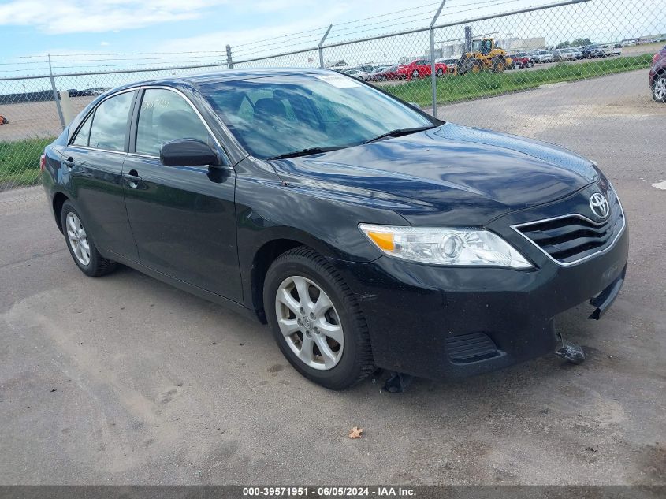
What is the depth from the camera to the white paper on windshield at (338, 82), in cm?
463.7
